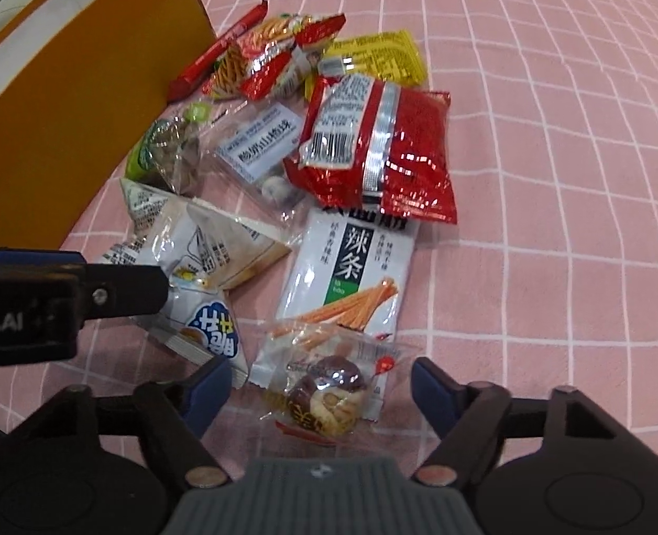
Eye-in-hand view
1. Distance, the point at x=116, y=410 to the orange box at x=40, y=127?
Between the point at x=116, y=410 and the orange box at x=40, y=127, the distance is 21.0 centimeters.
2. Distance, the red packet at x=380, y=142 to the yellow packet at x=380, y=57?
Between the red packet at x=380, y=142 and the yellow packet at x=380, y=57, the distance is 11.1 centimeters.
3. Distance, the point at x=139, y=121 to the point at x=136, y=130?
Between the point at x=139, y=121 and the point at x=136, y=130, the distance is 0.7 centimeters.
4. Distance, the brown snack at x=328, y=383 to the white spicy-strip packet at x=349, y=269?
Between the brown snack at x=328, y=383 and the white spicy-strip packet at x=349, y=269, the distance is 6.0 centimeters.
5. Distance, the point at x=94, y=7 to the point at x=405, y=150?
Between the point at x=94, y=7 and the point at x=405, y=150, the distance is 21.6 centimeters.
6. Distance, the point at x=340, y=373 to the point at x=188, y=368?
Between the point at x=340, y=373 and the point at x=188, y=368, the distance is 8.9 centimeters.
